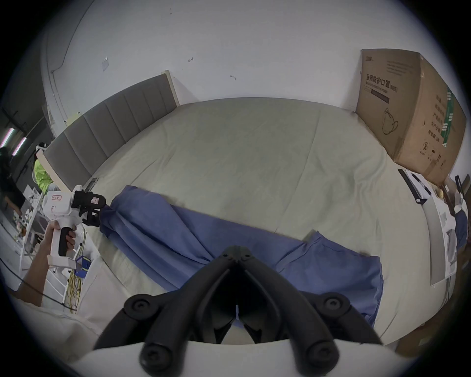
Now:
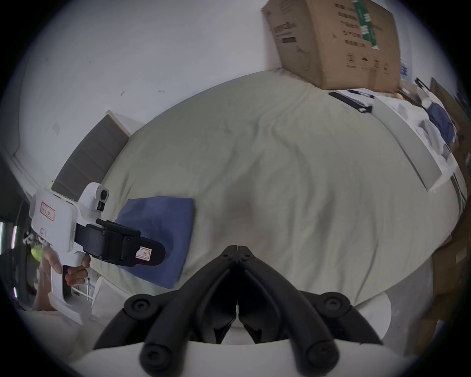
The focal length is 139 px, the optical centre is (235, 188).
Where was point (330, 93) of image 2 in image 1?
[399, 170]
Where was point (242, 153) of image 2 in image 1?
[337, 205]
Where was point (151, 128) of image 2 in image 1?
[209, 109]
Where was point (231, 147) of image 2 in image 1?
[326, 192]
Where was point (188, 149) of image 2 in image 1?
[272, 164]
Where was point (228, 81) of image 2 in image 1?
[304, 101]
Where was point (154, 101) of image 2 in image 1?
[219, 83]
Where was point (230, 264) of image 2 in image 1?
on the gripper
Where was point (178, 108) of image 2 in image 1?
[245, 103]
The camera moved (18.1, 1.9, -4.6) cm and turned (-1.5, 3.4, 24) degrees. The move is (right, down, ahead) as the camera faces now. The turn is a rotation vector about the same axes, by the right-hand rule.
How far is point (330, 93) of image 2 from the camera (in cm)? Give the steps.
In image 1: (399, 170)
Lens distortion: too large to triangulate
Depth by eye: about 34.7 cm
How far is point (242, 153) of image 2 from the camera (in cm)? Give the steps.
In image 1: (337, 205)
Lens distortion: too large to triangulate
Depth by eye: about 30.2 cm
